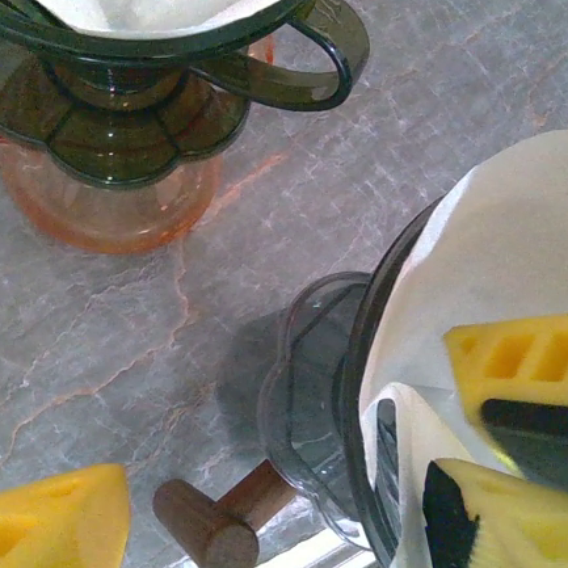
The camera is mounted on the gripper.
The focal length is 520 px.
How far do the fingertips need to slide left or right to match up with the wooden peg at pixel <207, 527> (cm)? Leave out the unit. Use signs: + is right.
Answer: -2.1
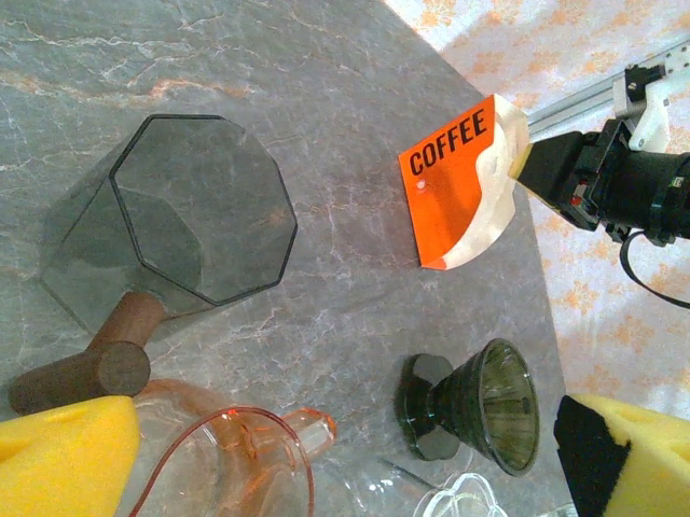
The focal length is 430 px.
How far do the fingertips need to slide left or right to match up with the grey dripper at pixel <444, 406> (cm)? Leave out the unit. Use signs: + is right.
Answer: +8.3
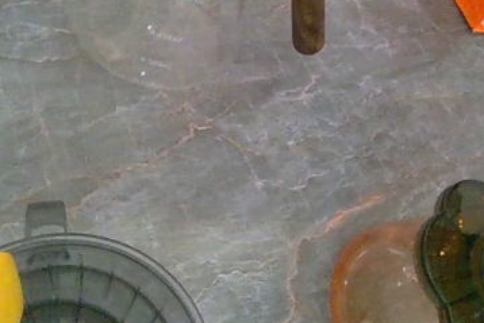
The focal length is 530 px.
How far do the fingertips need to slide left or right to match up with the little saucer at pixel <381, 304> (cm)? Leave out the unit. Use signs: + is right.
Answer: +6.1
